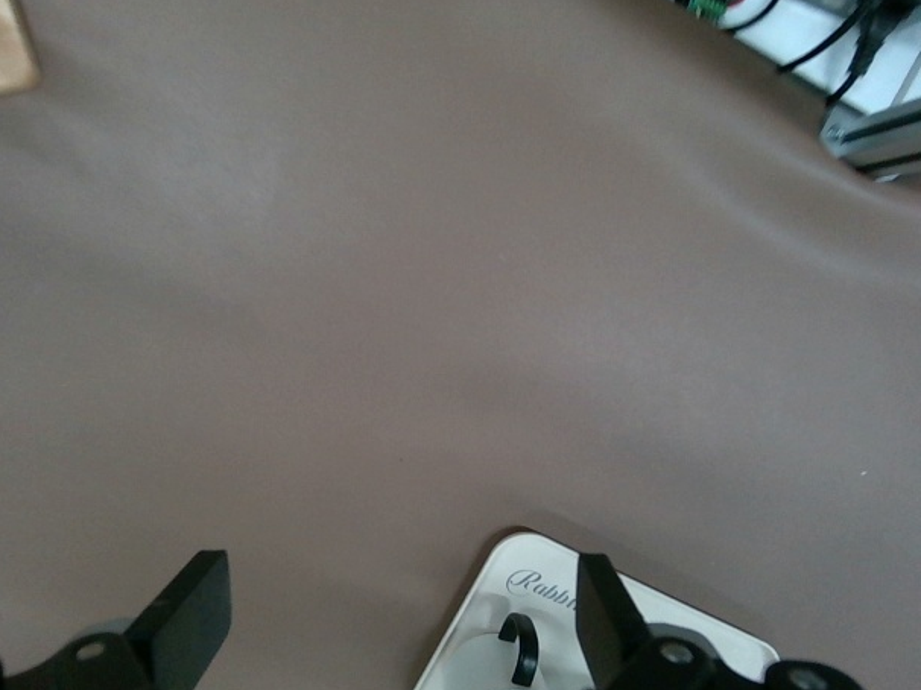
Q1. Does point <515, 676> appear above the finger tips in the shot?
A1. No.

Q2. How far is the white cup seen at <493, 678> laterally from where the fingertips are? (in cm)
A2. Right 5.2 centimetres.

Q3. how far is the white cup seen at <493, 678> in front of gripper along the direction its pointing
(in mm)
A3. About 277 millimetres.

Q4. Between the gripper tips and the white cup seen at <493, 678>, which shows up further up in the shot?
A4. The gripper tips.

